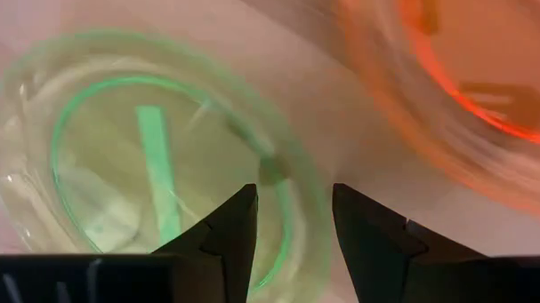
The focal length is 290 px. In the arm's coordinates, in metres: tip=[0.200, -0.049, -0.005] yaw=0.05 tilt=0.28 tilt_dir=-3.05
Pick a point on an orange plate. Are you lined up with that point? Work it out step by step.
Orange plate: pixel (448, 82)
Where the gripper would land: (303, 185)
Gap right in the picture ≈ 0.044 m
Gap up in the picture ≈ 0.043 m
Picture right, in the arm's axes = (cos(yaw), sin(yaw)) = (cos(0.05), sin(0.05)) = (0.999, 0.050)
Picture up, in the arm's axes = (-sin(yaw), cos(yaw)) = (-0.050, 0.999)
Move = gap right · picture right + gap up · picture up = 0.044 · (0.999, 0.050) + 0.043 · (-0.050, 0.999) = (0.042, 0.045) m
New position = tip + move = (0.200, -0.049) + (0.042, 0.045) = (0.242, -0.004) m
Distance to move = √(0.042² + 0.045²) = 0.062 m
Lined up (within 0.02 m)? 0.062 ≥ 0.02, so no
